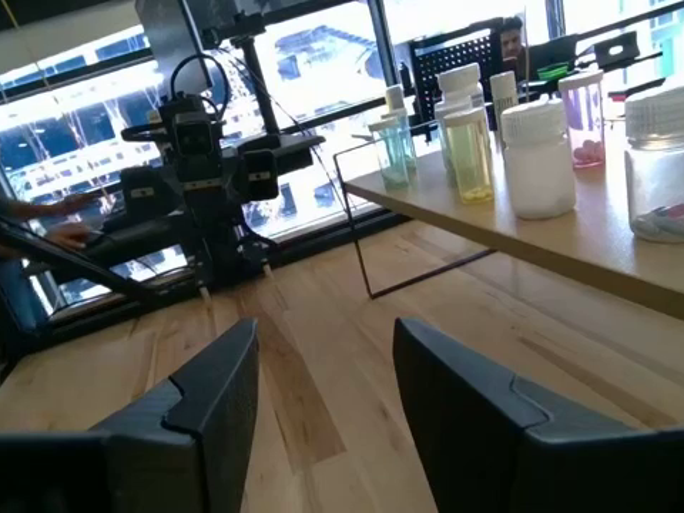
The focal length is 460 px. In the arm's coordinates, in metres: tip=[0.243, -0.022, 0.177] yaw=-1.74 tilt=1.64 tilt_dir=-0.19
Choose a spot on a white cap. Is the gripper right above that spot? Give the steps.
White cap: at (671, 111)
Where the gripper would land: below the image
Offset right in the image ≈ 0.152 m
Offset up in the image ≈ 0.093 m
Image right, in the arm's axes = (cos(yaw), sin(yaw)) = (cos(-1.74), sin(-1.74)) = (-0.168, -0.986)
Image up, in the arm's axes = (-sin(yaw), cos(yaw)) = (0.986, -0.168)
Move = offset right * image right + offset up * image up = 0.152 * (-0.168, -0.986) + 0.093 * (0.986, -0.168) = (0.066, -0.165) m
New position = tip + move = (0.243, -0.022) + (0.066, -0.165) = (0.309, -0.187) m
Distance to move = sqrt(0.066^2 + (-0.165)^2) = 0.178 m
Lined up (within 0.02 m)? 0.178 >= 0.02, so no
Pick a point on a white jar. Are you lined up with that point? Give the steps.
White jar: at (539, 157)
Where the gripper would land: below the image
Offset right in the image ≈ 0.129 m
Offset up in the image ≈ 0.156 m
Image right, in the arm's axes = (cos(yaw), sin(yaw)) = (cos(-1.74), sin(-1.74)) = (-0.168, -0.986)
Image up, in the arm's axes = (-sin(yaw), cos(yaw)) = (0.986, -0.168)
Move = offset right * image right + offset up * image up = 0.129 * (-0.168, -0.986) + 0.156 * (0.986, -0.168) = (0.132, -0.153) m
New position = tip + move = (0.243, -0.022) + (0.132, -0.153) = (0.375, -0.175) m
Distance to move = sqrt(0.132^2 + (-0.153)^2) = 0.202 m
Lined up (within 0.02 m)? 0.202 >= 0.02, so no
